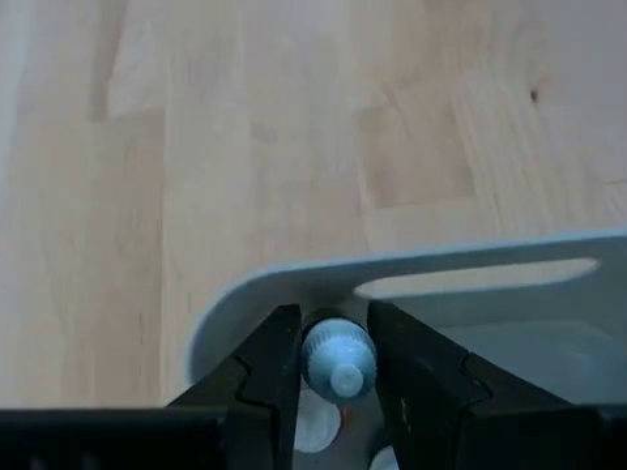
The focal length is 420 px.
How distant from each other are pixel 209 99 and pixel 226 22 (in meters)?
0.044

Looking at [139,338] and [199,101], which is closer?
[139,338]

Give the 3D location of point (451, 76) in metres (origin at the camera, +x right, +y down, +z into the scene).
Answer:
(0.057, -0.066, 0.178)

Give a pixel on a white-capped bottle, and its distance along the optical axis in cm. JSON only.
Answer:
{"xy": [337, 358], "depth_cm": 8.5}

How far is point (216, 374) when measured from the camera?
0.068m

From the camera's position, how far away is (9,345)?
0.562ft

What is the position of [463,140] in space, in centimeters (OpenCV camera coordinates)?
(5.8, -3.7, 16.9)

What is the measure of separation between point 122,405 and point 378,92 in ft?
0.535

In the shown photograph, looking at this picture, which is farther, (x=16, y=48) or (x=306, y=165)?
(x=16, y=48)

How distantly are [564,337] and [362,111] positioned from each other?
0.112m

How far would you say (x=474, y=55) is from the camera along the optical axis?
18.0cm

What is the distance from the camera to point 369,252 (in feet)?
0.528

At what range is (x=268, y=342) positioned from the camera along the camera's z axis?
8.0 centimetres

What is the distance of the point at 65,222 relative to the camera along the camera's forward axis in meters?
0.185

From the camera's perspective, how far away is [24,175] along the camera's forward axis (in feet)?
0.646

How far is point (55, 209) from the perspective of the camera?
188 millimetres

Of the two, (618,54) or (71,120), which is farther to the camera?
(71,120)

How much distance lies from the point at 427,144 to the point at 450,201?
0.084 feet
